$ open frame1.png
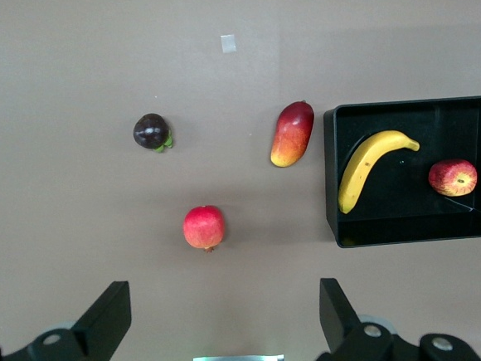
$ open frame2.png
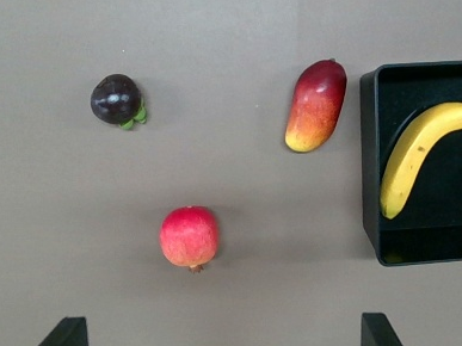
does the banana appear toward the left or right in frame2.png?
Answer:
right
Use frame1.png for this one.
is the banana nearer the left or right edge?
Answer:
right
